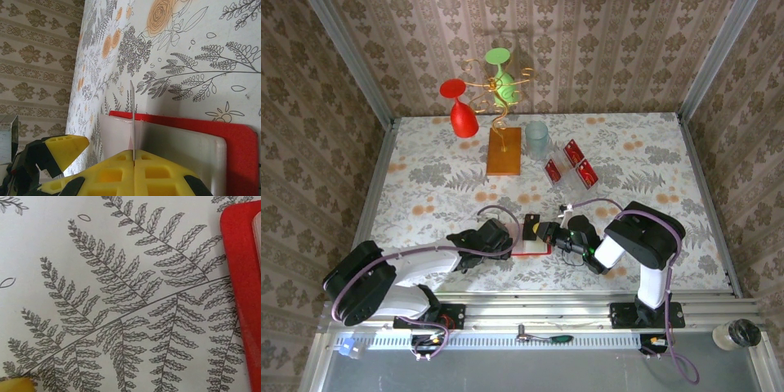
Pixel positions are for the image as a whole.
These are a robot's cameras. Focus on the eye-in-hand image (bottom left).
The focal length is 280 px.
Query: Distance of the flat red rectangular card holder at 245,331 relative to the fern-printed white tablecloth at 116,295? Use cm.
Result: 4.9 centimetres
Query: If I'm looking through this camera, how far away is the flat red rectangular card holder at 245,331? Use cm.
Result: 9.8 centimetres
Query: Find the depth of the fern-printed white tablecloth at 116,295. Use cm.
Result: 10.8 centimetres
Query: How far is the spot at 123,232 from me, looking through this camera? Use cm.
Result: 11.0 centimetres
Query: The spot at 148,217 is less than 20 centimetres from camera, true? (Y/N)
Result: Y
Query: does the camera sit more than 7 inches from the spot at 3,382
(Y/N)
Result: N
